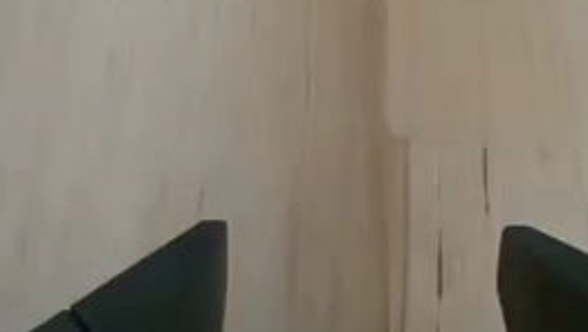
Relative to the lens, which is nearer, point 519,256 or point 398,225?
point 519,256

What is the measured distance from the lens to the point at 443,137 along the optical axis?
14.6cm

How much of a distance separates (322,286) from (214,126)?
0.116 ft

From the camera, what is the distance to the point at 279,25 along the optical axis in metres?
0.147

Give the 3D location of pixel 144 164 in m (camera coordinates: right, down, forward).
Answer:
(-0.027, 0.000, 0.132)

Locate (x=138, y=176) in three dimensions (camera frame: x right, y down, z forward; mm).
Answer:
(-28, 2, 131)

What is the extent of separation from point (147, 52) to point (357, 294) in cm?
6.0

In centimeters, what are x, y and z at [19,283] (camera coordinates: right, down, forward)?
(-4.5, 1.9, 12.1)

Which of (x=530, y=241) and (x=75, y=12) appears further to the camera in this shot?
(x=75, y=12)

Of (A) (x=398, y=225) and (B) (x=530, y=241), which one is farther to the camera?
(A) (x=398, y=225)

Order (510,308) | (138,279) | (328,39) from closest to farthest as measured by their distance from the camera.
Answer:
(138,279)
(510,308)
(328,39)

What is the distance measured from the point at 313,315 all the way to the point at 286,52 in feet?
0.169

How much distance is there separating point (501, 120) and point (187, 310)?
91mm

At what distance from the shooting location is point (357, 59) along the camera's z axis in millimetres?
148

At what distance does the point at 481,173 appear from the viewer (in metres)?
0.145

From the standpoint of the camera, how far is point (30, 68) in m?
0.133

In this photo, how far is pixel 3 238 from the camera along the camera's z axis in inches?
4.84

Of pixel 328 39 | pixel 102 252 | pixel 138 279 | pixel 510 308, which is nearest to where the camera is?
pixel 138 279

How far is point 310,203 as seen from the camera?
0.136m

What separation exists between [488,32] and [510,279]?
0.230ft

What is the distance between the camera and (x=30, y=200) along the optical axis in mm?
126

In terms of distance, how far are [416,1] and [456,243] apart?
5.3 cm

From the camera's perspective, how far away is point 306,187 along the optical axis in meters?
0.136
